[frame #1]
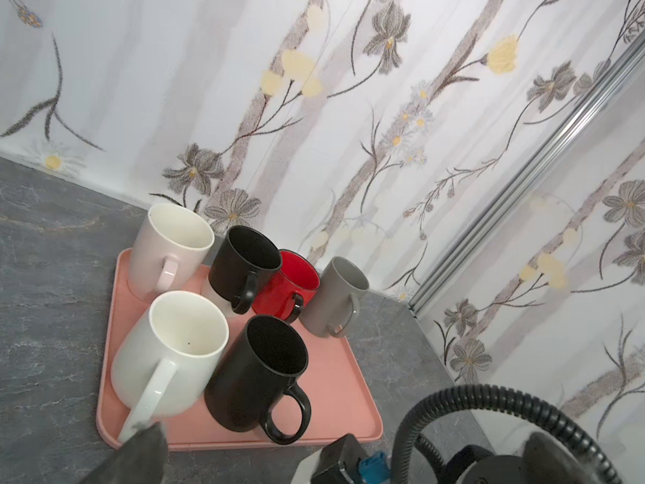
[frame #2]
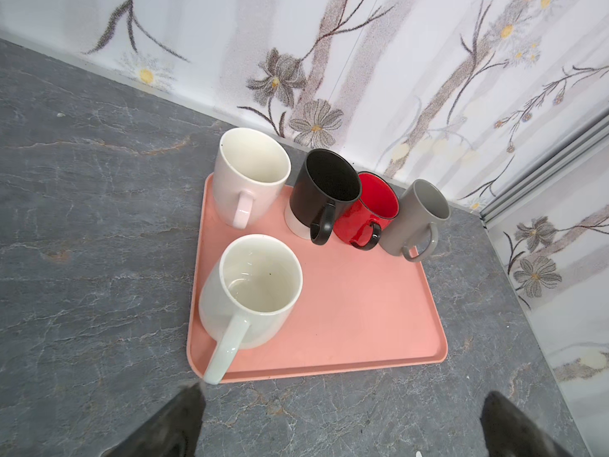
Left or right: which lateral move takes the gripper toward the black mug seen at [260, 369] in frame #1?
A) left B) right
A)
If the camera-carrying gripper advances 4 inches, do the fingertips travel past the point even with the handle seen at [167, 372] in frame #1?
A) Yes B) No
B)
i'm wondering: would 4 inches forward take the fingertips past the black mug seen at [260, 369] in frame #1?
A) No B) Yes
A)
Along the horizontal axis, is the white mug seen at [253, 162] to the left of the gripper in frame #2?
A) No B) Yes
B)
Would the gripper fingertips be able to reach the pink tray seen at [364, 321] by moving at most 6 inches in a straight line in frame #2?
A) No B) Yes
A)
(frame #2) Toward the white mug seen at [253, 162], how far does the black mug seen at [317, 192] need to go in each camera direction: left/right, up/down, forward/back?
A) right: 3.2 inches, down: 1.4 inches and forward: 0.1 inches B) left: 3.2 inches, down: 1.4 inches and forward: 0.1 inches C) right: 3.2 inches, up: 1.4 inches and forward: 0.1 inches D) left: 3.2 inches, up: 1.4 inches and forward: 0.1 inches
D)
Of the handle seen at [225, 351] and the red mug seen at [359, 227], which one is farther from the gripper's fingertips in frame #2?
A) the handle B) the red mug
B)
